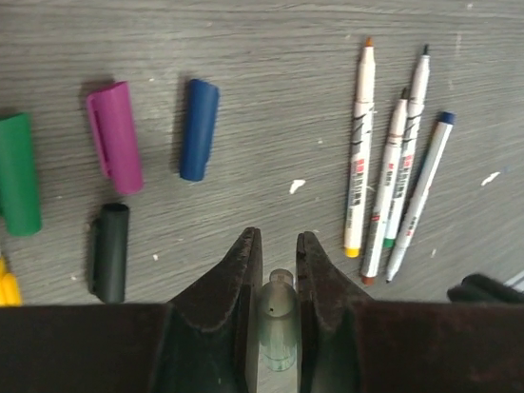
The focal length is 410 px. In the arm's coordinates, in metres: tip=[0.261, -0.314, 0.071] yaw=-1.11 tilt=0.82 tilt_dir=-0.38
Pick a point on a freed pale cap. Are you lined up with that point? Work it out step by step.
Freed pale cap: at (279, 320)
Spot straight below the gripper: (202, 194)
Gap right in the image ≈ -0.025 m, ignoring height (the point only appears right of the landing spot because of the viewpoint)
Gap up in the image ≈ -0.002 m
Image right, in the arm's axes = (cos(yaw), sin(yaw)) = (cos(-1.11), sin(-1.11)) = (0.445, -0.896)
Image up, in the arm's axes = (-sin(yaw), cos(yaw)) = (0.896, 0.445)
Move = gap right × image right + gap up × image up = -0.025 × (0.445, -0.896) + (-0.002) × (0.896, 0.445) = (-0.013, 0.022) m
New position = tip + move = (0.261, -0.314) + (-0.013, 0.022) = (0.248, -0.292) m
Distance to move = √((-0.013)² + 0.022²) = 0.026 m
Lined up (within 0.02 m)? 0.026 ≥ 0.02, so no
